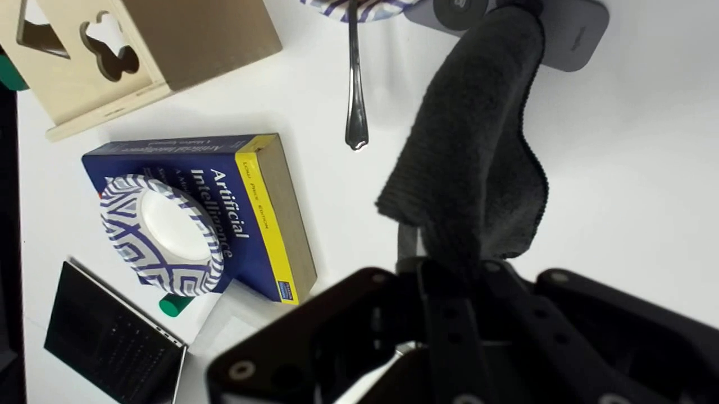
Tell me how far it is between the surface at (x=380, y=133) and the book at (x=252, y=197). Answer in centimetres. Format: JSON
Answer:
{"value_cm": 14.0}
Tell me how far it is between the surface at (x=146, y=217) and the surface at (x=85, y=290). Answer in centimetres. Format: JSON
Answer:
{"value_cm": 30.5}
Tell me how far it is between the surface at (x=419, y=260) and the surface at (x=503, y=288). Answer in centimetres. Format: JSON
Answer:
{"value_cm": 3.0}
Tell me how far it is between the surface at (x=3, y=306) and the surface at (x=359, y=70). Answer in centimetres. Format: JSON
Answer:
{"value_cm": 98.7}
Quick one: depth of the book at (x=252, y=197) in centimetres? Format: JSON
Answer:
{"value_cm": 40.5}
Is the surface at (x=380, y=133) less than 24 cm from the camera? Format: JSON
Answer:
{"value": false}
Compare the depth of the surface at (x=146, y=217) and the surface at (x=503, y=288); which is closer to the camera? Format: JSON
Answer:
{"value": "surface at (x=503, y=288)"}
